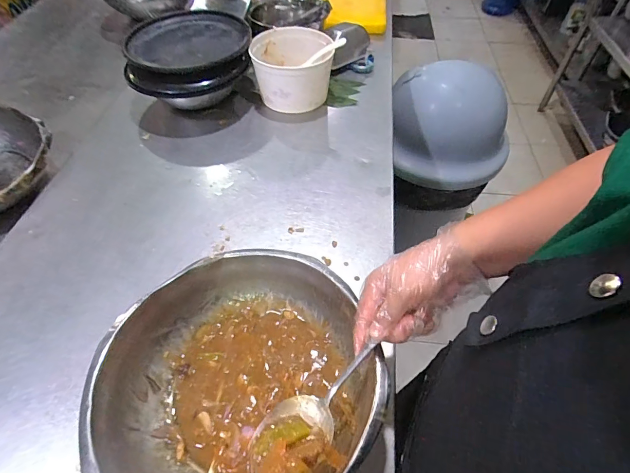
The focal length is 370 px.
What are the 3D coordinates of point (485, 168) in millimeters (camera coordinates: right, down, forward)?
(520, -207, 1118)

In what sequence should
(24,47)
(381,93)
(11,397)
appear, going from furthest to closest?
(24,47) > (381,93) > (11,397)

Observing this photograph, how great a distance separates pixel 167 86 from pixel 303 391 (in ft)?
2.10

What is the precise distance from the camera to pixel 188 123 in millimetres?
816

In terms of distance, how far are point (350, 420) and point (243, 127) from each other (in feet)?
1.94

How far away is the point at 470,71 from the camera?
1.05 meters

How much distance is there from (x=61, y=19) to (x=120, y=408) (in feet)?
5.22

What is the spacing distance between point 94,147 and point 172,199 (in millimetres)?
245

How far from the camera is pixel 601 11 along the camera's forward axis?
6.843 feet

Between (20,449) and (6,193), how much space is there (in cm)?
43.9

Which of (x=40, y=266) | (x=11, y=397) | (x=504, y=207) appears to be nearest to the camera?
(x=504, y=207)

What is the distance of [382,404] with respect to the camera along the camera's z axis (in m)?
0.34

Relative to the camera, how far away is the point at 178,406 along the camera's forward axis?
0.42 m

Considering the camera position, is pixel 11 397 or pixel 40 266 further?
pixel 40 266

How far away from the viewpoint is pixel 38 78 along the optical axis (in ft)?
3.58

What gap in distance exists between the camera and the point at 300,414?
345 mm

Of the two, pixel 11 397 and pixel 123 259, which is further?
pixel 123 259

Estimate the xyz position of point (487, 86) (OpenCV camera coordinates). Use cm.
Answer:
(50.2, -43.5, 106.7)

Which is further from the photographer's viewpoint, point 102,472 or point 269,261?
point 269,261

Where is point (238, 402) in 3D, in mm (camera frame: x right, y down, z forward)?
(-87, 188, 415)

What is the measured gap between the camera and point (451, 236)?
0.36 m

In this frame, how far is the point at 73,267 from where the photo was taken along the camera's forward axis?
54.8 cm

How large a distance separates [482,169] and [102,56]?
1.20 m
